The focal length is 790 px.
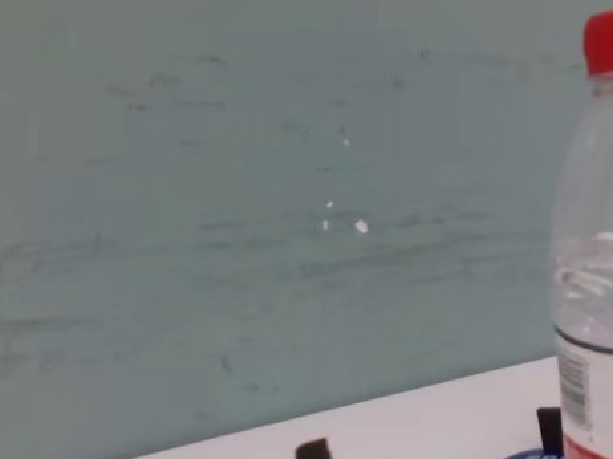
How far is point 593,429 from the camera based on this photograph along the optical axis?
0.828 feet

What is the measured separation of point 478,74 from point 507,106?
0.03 metres

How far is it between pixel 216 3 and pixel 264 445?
0.27 metres

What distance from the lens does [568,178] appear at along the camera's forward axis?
261 mm

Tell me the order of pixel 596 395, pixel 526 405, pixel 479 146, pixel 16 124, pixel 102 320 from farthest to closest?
pixel 479 146 > pixel 526 405 > pixel 102 320 > pixel 16 124 > pixel 596 395

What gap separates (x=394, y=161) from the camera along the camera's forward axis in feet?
1.78

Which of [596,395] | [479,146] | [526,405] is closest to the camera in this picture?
[596,395]

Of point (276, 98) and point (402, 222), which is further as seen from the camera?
point (402, 222)

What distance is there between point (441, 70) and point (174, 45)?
18.1cm

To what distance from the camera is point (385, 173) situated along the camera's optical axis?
21.35 inches

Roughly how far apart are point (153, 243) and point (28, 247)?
7.2 cm

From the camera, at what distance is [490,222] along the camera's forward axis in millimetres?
577

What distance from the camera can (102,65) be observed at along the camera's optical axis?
0.47 metres

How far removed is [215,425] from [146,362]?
0.212 feet

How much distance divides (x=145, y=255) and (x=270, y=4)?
0.17 meters

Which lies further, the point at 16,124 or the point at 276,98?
the point at 276,98

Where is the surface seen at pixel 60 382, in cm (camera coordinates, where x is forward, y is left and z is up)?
(48.3, 15.0, -9.3)

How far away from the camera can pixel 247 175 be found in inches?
20.02

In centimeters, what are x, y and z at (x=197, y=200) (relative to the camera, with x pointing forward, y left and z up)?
(49.9, 6.8, 1.8)

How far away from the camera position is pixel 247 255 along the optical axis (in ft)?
1.69

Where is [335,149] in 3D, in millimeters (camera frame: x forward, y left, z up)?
(527, -19, 53)

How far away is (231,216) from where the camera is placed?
50.8cm

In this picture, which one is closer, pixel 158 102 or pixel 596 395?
pixel 596 395
